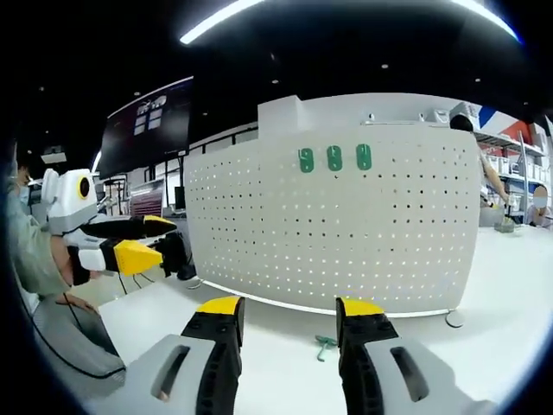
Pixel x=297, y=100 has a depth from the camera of 2.63 metres.
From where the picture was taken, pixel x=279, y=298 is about 0.39 metres away.
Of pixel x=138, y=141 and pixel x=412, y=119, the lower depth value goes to pixel x=138, y=141.
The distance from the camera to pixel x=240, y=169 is 0.38 metres.
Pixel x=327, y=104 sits 2.55 metres from the camera.
